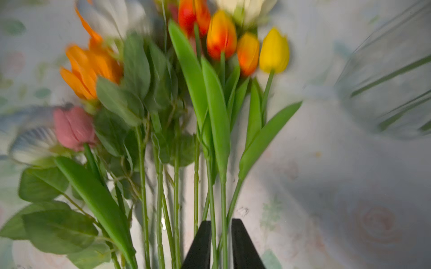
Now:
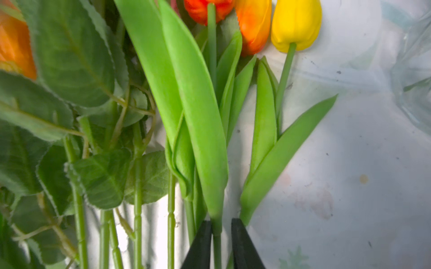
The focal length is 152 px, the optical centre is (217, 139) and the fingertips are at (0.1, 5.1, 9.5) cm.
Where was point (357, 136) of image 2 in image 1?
[315, 127]
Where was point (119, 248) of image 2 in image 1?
[164, 194]
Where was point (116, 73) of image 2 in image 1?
[172, 88]
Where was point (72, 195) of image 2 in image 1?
[138, 159]
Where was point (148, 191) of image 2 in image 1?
[182, 159]
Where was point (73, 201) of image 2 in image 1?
[139, 163]
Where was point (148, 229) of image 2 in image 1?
[180, 185]
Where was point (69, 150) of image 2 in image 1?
[138, 132]
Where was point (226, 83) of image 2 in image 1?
[230, 94]
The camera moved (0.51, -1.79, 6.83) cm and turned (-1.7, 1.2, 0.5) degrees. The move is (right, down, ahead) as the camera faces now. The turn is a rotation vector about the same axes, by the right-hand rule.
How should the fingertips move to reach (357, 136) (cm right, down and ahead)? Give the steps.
Match in image 1: (315, 127)
Lens distortion: small
Corrected for the turn = (315, 127) rotated by (1.7, -1.2, -0.5) degrees = (311, 122)
Disparity in x = 311 - 357 = -46 px
Pixels from centre = 311 - 217 = 94 px
Depth = (focal length * move right - pixels from centre * move ahead) / disparity = (152 * 0.51 - 94 * 6.83) / (-46) = (77.52 - 642.02) / (-46) = -564.5 / (-46) = 12.3 cm
Right of the camera = (x - centre x) * depth / focal length = (357 - 217) * 12.3 / 152 = 11.3 cm
Down from the camera = (y - centre y) * depth / focal length = (136 - 139) * 12.3 / 152 = -0.2 cm
Offset = (right, down, depth) - fingertips = (11.3, -0.2, 12.3) - (0.1, 5.1, 9.5) = (11.2, -5.3, 2.8) cm
Between the fingers? no
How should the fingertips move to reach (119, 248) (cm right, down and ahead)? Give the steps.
Match in image 1: (164, 194)
Lens distortion: small
Corrected for the turn = (164, 194) rotated by (1.7, -1.2, -0.5) degrees = (161, 190)
Disparity in y = 190 - 248 = -58 px
Pixels from centre = 190 - 139 = 51 px
Depth = (focal length * move down - pixels from centre * move ahead) / disparity = (152 * (-1.79) - 51 * 6.83) / (-58) = (-272.08 - 348.33) / (-58) = -620.41 / (-58) = 10.7 cm
Right of the camera ~ -7.0 cm
Down from the camera ~ 7.2 cm
Offset = (right, down, depth) - fingertips = (-7.0, 7.2, 10.7) - (0.1, 5.1, 9.5) = (-7.1, 2.1, 1.2) cm
Between the fingers? no
